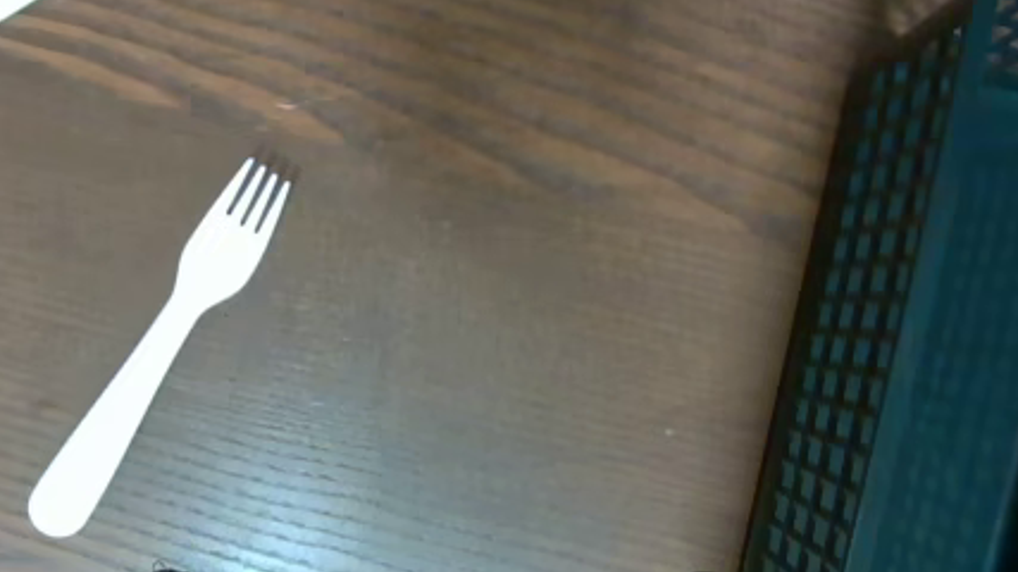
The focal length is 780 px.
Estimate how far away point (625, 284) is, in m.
0.30
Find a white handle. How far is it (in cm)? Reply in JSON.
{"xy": [77, 477], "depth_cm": 29.4}
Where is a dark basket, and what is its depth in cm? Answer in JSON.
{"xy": [961, 554], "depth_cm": 30.8}
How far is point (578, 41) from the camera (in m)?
0.30
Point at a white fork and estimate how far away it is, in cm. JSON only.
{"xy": [225, 246], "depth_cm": 29.1}
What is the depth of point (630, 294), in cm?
30.3
